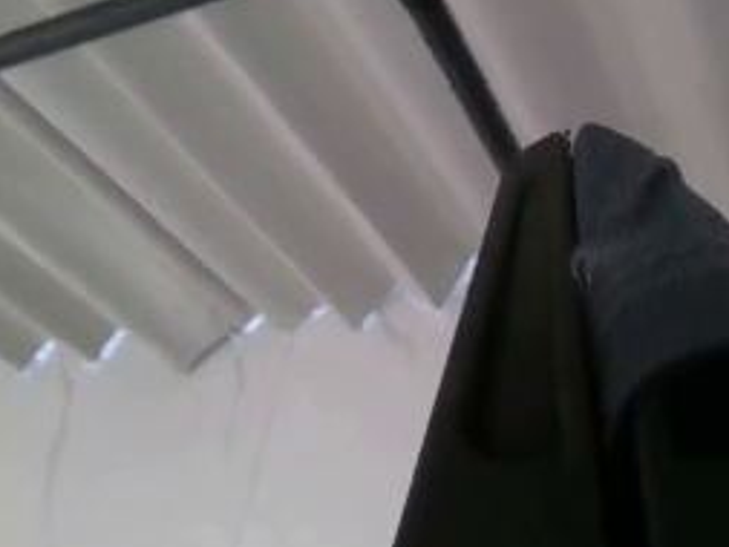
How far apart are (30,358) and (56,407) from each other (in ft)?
0.561

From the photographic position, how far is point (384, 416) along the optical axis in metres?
1.676

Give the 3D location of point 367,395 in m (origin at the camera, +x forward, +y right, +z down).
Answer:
(1.715, 0.013, 0.217)

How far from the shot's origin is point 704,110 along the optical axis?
130.8 centimetres

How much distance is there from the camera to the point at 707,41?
3.923 feet

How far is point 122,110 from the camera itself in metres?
1.465

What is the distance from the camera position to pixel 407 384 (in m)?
1.689

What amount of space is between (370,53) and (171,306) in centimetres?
77.8

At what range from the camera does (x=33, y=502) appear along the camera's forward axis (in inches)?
77.35

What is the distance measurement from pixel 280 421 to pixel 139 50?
74.1 cm

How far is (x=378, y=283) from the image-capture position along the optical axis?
1.788 meters

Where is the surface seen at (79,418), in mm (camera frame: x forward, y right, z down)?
(2024, -564, 289)

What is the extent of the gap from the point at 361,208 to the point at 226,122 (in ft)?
0.857

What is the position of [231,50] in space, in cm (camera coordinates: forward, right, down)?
(132.3, -18.0, -31.3)

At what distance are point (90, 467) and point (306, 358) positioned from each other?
0.479 meters

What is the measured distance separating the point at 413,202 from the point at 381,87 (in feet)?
0.873

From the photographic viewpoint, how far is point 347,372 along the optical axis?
176.3 cm

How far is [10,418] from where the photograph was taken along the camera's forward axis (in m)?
2.119
